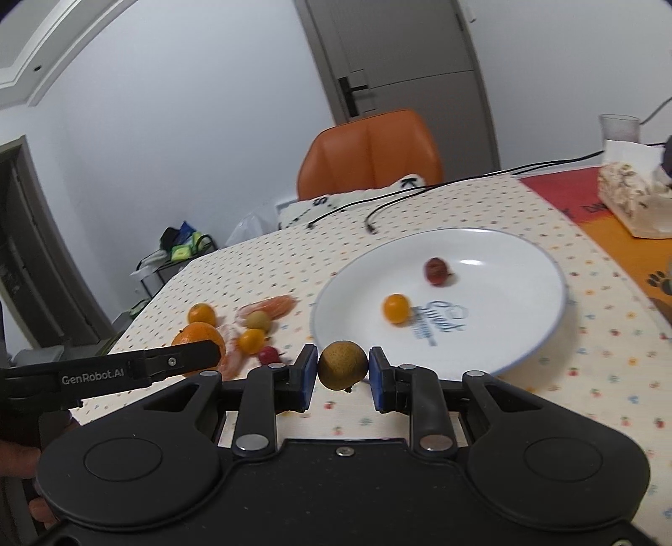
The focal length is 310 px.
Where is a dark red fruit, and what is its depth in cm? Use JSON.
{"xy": [437, 271], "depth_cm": 28.5}
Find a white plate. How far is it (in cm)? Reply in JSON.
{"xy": [502, 302], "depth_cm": 24.1}
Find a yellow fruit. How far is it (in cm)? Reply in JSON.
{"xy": [253, 340], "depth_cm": 29.2}
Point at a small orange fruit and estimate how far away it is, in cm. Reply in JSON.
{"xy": [201, 311], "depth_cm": 35.4}
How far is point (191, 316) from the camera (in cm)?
35.2
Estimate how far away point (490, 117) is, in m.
1.495
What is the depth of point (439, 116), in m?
1.534
